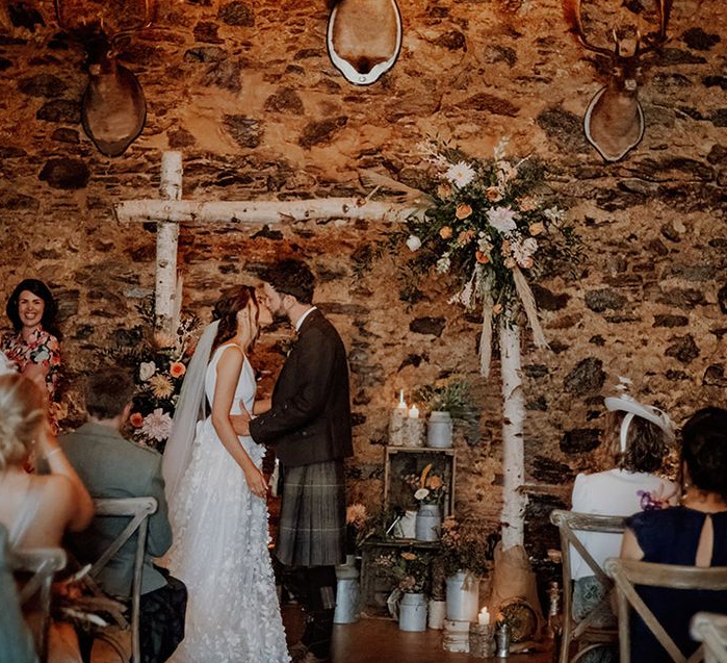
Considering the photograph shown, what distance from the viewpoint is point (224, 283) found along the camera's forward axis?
7.39m

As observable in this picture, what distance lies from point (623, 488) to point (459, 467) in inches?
116

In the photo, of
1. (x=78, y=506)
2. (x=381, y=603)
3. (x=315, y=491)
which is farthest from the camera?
(x=381, y=603)

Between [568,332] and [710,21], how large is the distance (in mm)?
2187

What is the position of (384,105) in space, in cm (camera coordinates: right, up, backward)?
(14, 146, -733)

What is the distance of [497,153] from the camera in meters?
5.97

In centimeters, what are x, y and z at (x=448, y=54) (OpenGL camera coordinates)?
(55, 179, -730)

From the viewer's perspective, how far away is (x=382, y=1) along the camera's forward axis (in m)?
7.31

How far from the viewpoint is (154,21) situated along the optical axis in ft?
24.4

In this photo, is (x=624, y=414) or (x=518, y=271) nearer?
(x=624, y=414)

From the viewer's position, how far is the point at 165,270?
21.9ft

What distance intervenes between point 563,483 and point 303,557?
243cm

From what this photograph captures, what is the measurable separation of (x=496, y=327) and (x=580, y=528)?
2.98 metres

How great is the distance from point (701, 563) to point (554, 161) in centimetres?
428

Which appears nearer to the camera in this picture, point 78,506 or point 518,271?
point 78,506

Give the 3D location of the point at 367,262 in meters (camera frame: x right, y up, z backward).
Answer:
(0.03, 0.44, -7.28)

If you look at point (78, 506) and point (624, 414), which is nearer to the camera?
point (78, 506)

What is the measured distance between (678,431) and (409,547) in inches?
74.9

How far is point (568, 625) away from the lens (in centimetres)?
413

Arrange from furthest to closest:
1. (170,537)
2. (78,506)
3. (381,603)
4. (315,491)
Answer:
(381,603) → (315,491) → (170,537) → (78,506)

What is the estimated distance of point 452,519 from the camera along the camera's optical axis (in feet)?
20.8

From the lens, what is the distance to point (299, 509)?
5.20m

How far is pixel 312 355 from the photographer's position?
516cm
